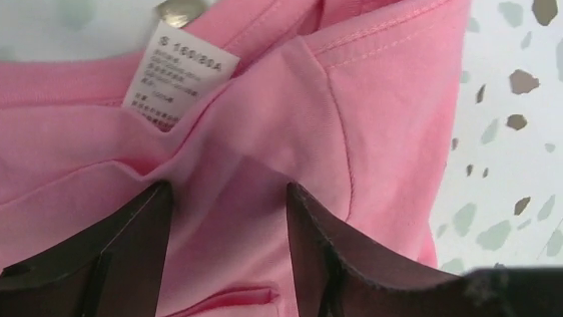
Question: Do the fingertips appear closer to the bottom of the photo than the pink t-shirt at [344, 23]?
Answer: yes

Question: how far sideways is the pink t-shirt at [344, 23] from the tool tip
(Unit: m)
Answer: right by 0.042 metres

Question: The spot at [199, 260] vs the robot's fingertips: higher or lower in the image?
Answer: lower

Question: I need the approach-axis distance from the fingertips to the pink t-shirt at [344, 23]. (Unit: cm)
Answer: about 3.8 centimetres

